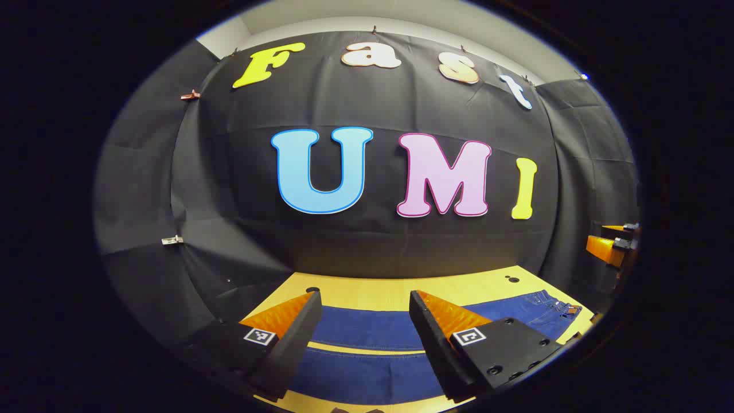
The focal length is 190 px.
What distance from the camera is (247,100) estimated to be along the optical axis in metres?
0.475

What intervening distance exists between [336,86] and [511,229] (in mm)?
911

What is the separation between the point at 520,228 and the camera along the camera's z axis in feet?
1.915

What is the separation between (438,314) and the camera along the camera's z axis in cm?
9.9

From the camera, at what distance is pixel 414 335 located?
0.344 m

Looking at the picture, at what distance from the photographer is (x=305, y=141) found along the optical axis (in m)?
0.508

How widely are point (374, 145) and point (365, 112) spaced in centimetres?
13.0

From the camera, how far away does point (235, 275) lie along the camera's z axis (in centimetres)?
56.3

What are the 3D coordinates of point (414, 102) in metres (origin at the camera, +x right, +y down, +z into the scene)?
(0.159, -0.402, 0.497)

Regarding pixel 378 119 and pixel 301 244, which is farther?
pixel 301 244

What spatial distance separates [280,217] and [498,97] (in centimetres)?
101.3

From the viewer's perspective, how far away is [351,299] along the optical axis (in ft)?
1.731

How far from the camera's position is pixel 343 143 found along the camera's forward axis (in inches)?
20.23

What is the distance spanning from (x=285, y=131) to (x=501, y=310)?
0.943 m

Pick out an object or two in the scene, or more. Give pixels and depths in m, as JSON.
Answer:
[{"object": "yellow worktop", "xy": [373, 295], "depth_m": 0.549}]

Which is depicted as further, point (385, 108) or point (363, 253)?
point (363, 253)

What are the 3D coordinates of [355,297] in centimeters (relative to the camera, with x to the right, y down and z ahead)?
(-3.7, 32.5, 53.4)
